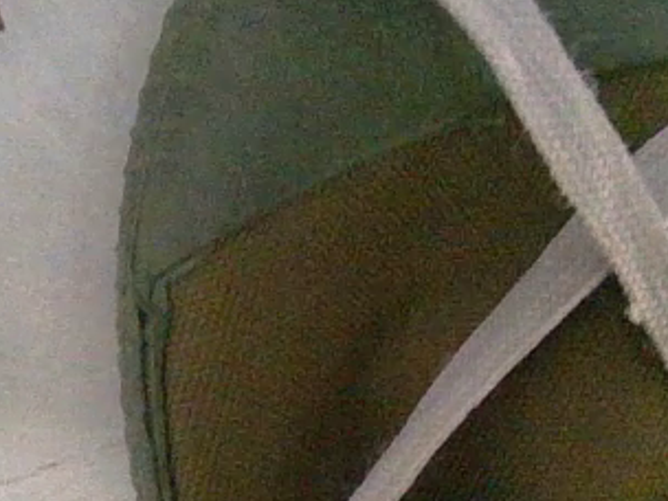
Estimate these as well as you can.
What's the distance to the surface at (258,433) from the camera position? around 9.7cm
Please report the distance between the lens and the surface at (324,53). around 9.6cm
Which sits further from the lens, the surface at (152,262) or the surface at (1,269)? the surface at (1,269)
depth of the surface at (273,201) around 9.5cm
